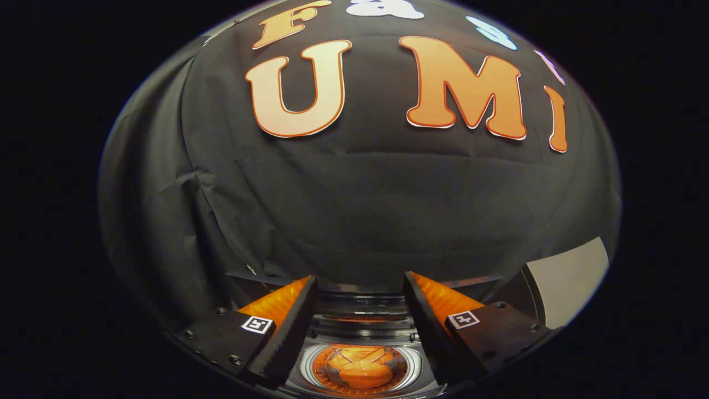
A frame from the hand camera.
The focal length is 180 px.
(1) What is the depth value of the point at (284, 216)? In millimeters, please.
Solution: About 579 mm.
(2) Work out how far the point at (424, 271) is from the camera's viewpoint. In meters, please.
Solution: About 0.620 m.
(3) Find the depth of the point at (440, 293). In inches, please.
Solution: About 4.0 in.
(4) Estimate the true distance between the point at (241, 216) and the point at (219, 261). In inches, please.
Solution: About 10.8 in.
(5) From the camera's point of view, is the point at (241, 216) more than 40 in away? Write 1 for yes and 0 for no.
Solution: 0
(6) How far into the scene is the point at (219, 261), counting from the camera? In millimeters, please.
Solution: About 540 mm.
